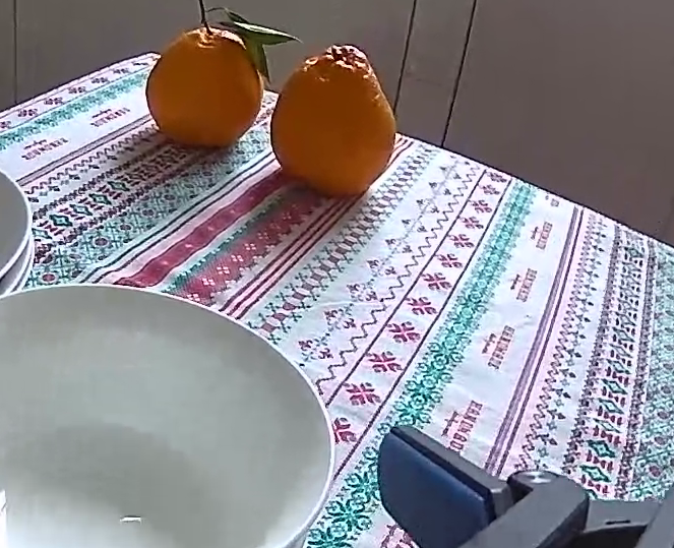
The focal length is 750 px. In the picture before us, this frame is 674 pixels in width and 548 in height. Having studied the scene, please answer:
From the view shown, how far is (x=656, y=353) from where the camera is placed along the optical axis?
42.1 centimetres

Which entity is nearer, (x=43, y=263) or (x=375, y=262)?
(x=43, y=263)

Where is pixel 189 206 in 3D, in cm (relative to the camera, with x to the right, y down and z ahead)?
(-8.7, -4.0, 44.2)

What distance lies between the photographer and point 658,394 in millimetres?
389

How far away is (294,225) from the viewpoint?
0.451m

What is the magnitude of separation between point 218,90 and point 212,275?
0.150 m

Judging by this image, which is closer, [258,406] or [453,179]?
[258,406]

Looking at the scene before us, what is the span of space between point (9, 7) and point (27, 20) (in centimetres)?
5.4

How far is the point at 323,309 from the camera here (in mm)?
390

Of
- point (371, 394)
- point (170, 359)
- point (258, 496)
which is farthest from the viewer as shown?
point (371, 394)

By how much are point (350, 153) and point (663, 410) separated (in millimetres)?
239

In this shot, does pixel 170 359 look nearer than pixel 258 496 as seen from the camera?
No

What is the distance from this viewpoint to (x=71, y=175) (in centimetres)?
44.6

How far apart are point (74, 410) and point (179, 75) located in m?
0.317

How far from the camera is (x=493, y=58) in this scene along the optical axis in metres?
1.063

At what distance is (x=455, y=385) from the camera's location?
0.363 metres

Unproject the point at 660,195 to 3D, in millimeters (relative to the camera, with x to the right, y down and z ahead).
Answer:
(496, -111, 1070)

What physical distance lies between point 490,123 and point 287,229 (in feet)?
2.445

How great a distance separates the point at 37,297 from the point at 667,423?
319 millimetres

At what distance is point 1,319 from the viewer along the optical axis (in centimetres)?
19.9

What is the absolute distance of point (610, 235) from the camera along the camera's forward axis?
20.93 inches

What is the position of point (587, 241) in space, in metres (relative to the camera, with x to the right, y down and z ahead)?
(0.179, -0.021, 0.517)

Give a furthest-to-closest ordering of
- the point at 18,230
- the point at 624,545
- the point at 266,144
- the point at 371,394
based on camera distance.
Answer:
the point at 266,144
the point at 371,394
the point at 18,230
the point at 624,545
